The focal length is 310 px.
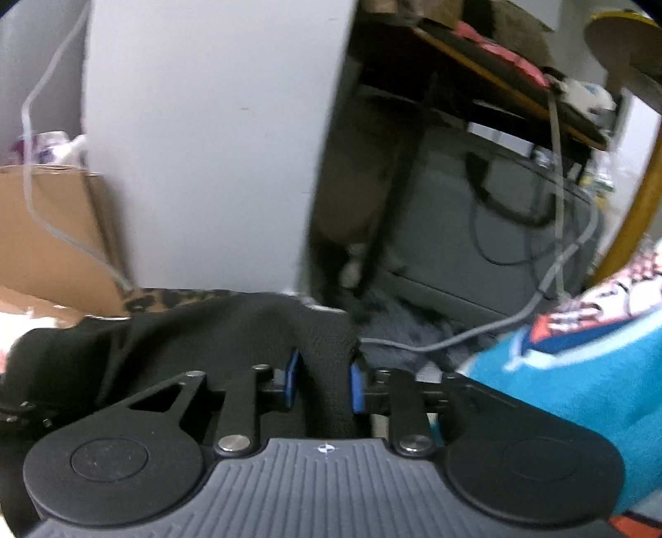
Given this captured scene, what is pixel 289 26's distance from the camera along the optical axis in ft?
0.543

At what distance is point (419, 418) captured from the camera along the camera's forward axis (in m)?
0.064

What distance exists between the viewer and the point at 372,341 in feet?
1.336

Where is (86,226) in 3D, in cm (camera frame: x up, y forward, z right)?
(4.5, 23.4, -24.2)

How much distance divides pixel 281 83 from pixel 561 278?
44.8 centimetres

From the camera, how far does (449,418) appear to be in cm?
6.6

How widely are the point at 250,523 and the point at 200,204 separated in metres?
0.256

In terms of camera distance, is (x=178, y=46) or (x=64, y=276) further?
(x=64, y=276)

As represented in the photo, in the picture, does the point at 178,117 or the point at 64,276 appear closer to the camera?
the point at 178,117

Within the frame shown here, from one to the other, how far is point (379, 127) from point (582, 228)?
1.292ft

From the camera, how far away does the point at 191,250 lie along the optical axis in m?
0.275

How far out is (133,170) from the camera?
228 mm

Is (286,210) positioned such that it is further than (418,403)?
Yes

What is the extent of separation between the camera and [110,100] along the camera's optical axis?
0.185m

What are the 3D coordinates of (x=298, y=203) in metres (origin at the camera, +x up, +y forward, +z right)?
(0.055, 0.254, -0.027)

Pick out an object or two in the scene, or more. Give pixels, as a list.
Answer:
- teal patterned cloth (580, 364)

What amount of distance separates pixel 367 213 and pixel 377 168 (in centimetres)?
7.6

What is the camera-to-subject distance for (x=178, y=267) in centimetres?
28.4
